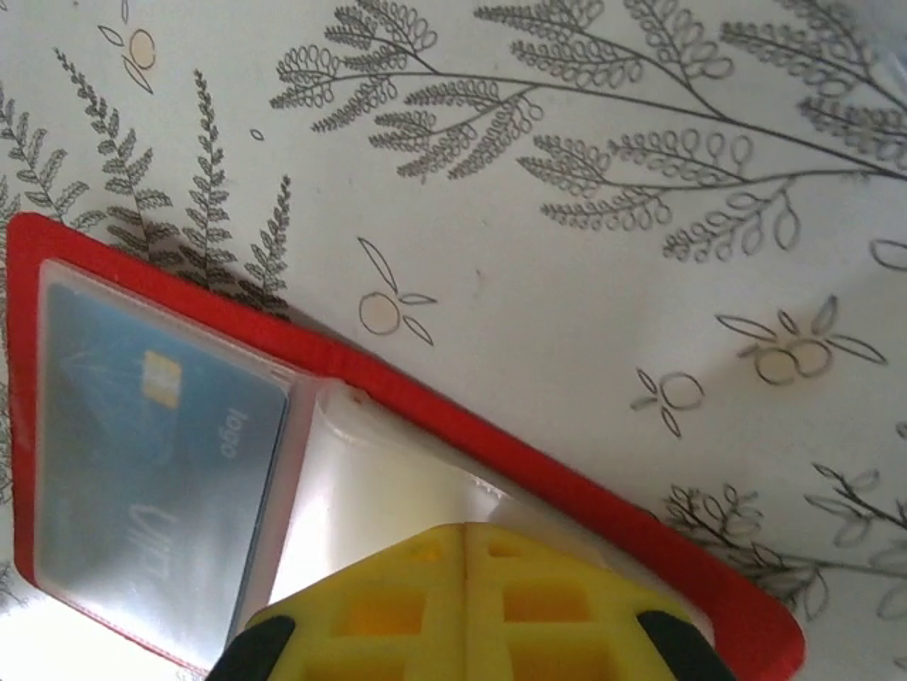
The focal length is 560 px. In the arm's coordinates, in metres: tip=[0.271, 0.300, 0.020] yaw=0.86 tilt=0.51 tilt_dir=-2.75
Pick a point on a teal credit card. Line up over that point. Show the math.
Teal credit card: at (162, 426)
Spot straight below the gripper: (485, 525)
Gap right in the image: about -0.066 m
Gap up in the image: about 0.013 m
Image right, in the arm's axes = (cos(yaw), sin(yaw)) = (cos(0.86), sin(0.86)) = (0.652, 0.758)
Image up, in the arm's axes = (-sin(yaw), cos(yaw)) = (-0.758, 0.652)
Move = gap right * image right + gap up * image up = -0.066 * (0.652, 0.758) + 0.013 * (-0.758, 0.652) = (-0.053, -0.042) m
Goal = tip + move = (0.271, 0.300) + (-0.053, -0.042) = (0.218, 0.258) m
Distance to move = sqrt((-0.053)^2 + (-0.042)^2) = 0.068 m
Lined up already (within 0.02 m)? 0.068 >= 0.02, so no
